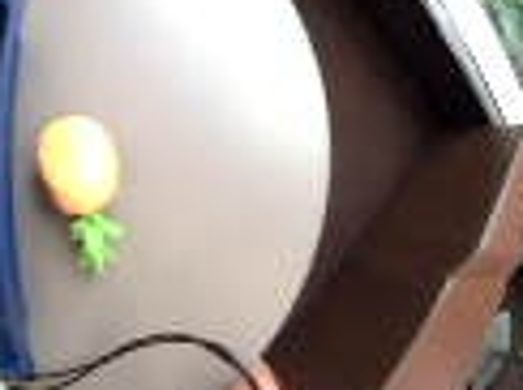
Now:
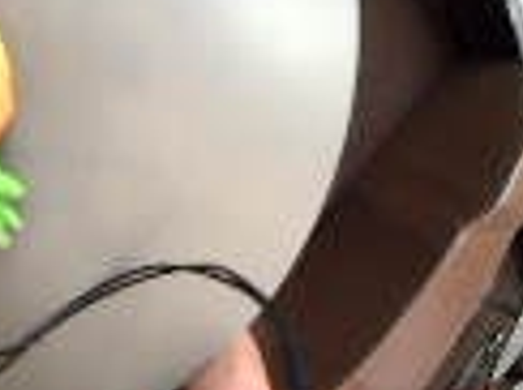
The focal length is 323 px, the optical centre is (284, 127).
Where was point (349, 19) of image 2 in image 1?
[320, 120]
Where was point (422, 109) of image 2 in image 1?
[407, 181]
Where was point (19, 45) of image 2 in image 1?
[122, 141]
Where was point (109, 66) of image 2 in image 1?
[169, 160]
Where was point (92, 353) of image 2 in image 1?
[144, 367]
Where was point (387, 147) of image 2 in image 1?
[379, 218]
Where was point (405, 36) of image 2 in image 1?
[384, 120]
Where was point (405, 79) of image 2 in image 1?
[389, 157]
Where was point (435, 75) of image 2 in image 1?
[416, 149]
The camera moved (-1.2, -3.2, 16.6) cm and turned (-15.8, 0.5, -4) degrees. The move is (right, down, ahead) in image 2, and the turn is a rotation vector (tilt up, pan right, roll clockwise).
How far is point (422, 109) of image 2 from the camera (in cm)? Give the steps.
In image 1: (407, 181)
Lens distortion: too large to triangulate
Estimated depth ≈ 111.7 cm
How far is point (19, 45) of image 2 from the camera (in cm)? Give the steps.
In image 1: (122, 141)
Lens distortion: too large to triangulate
Estimated depth ≈ 20.0 cm
